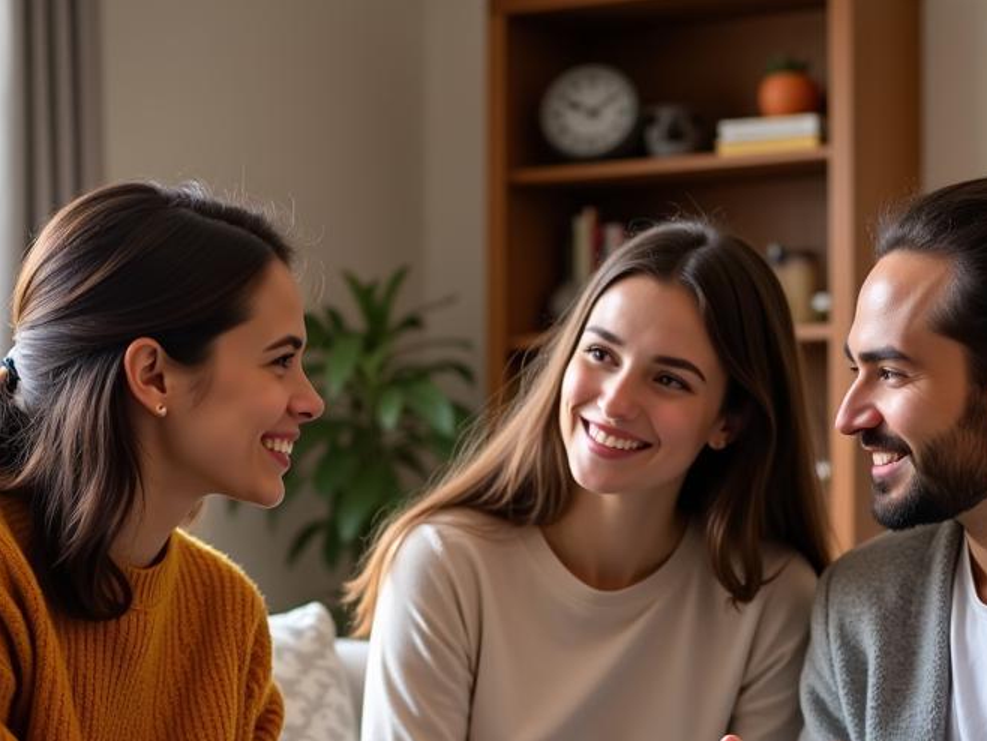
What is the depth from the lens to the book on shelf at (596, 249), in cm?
508.6
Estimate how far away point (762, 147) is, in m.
4.73
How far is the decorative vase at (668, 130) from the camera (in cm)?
495.7
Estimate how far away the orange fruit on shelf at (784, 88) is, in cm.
473.4
